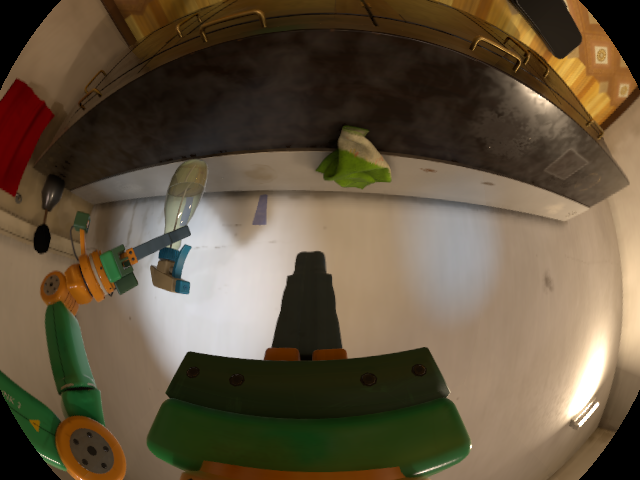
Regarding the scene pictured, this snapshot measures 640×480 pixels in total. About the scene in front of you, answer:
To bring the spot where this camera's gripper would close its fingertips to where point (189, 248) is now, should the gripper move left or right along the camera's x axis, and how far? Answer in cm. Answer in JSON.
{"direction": "left", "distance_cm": 18.0}

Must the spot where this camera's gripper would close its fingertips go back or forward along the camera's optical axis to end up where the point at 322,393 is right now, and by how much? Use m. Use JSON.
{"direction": "back", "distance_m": 0.122}

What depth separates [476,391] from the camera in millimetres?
363

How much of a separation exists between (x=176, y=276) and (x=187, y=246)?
47 millimetres

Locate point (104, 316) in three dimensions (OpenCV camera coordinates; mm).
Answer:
(-781, 277, 450)

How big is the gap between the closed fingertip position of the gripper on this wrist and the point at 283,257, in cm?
32.8

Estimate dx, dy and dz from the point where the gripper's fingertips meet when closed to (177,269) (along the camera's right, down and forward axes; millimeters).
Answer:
(-198, 26, 89)

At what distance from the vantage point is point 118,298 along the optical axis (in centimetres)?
46.7

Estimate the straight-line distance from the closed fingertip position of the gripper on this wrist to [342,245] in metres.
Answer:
0.325

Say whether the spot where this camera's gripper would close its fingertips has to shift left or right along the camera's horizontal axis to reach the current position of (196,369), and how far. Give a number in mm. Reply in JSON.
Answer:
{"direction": "left", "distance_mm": 31}

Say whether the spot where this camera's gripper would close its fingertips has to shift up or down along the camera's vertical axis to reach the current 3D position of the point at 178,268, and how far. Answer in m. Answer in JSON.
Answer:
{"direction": "down", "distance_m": 0.024}

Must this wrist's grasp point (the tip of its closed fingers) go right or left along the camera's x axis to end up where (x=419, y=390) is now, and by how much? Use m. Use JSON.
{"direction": "right", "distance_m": 0.033}

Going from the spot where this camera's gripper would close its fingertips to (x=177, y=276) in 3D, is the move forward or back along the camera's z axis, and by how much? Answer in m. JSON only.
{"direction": "forward", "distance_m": 0.088}

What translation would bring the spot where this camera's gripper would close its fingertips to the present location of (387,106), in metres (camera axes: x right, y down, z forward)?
(0.104, -0.208, 0.086)

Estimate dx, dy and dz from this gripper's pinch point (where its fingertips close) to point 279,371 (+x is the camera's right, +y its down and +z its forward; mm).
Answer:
(-5, 21, -115)

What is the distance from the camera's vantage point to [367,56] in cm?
17.9

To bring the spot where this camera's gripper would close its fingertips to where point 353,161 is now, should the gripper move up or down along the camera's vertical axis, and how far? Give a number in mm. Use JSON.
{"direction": "up", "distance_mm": 148}

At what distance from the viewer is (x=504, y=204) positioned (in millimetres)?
454
